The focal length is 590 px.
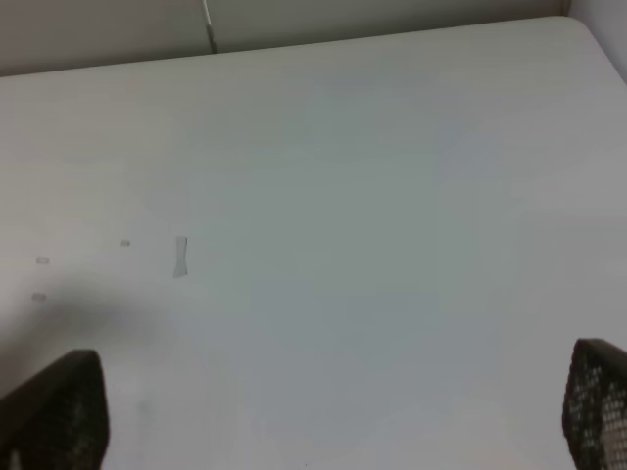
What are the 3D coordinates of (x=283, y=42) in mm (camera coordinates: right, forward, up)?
(-29, 620, 205)

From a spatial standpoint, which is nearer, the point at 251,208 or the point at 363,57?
the point at 251,208

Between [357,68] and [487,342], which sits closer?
[487,342]

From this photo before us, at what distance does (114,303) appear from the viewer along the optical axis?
16.51 inches

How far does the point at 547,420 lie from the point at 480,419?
0.120 feet

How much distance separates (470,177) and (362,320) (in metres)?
0.16

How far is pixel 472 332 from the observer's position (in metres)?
0.38

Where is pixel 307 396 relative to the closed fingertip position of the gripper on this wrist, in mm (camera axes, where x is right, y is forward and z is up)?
(-7, 239, -65)

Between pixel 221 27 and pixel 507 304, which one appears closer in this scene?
pixel 507 304

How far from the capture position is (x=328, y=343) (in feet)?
1.25

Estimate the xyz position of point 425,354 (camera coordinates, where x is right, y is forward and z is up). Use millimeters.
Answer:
(71, 369, -73)

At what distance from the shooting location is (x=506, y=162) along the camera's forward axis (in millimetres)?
474

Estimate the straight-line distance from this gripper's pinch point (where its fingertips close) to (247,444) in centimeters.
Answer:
24.4

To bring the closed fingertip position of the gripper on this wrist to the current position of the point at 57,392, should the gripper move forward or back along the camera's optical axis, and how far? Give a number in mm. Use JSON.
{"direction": "back", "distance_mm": 21}

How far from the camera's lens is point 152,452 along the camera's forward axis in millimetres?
346

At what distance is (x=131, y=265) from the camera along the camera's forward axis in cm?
44.0

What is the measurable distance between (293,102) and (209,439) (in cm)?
32.2

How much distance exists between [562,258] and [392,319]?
12.6 cm

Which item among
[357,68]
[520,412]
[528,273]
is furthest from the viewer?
[357,68]

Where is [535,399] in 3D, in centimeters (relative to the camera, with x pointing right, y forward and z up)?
(12.9, 34.4, -9.3)

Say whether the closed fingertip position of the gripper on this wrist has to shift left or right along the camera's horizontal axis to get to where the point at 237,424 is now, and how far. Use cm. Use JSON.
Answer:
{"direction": "left", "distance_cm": 4.9}

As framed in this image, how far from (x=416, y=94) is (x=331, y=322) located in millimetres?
255

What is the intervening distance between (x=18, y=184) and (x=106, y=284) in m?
0.15

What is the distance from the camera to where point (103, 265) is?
0.44 meters

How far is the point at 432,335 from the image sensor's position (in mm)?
378

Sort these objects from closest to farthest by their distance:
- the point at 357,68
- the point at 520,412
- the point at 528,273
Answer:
the point at 520,412 < the point at 528,273 < the point at 357,68

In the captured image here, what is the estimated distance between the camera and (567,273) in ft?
1.31
